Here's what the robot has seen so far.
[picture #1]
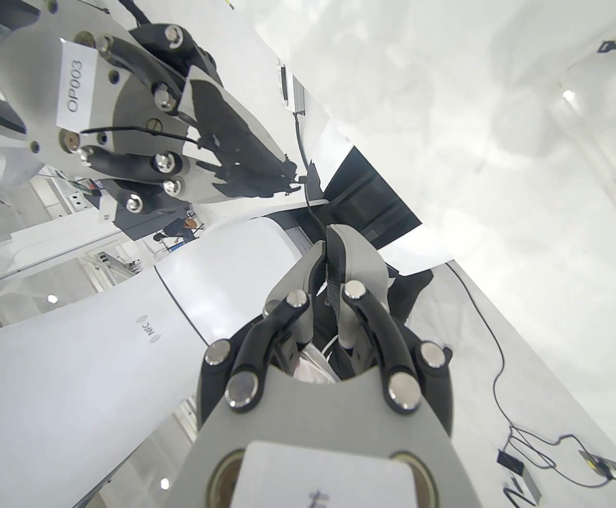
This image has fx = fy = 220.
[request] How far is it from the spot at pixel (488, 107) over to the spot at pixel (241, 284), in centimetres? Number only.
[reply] 35.2
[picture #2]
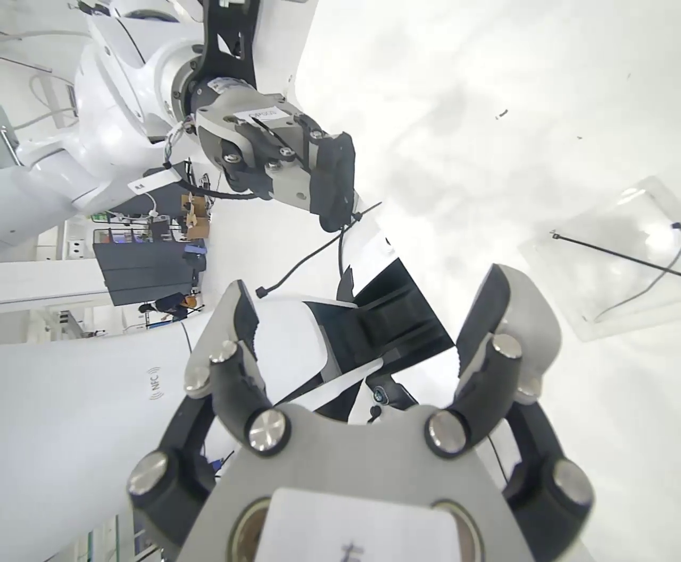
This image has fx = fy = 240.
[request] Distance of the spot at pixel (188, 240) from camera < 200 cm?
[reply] No
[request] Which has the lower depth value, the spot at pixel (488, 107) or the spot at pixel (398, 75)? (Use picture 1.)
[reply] spot at pixel (488, 107)
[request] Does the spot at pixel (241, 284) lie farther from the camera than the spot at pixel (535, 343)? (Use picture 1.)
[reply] Yes
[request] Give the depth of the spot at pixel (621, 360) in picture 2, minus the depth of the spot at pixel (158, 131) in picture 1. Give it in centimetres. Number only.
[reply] 5.8
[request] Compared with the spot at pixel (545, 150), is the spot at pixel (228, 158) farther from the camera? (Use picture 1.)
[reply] No
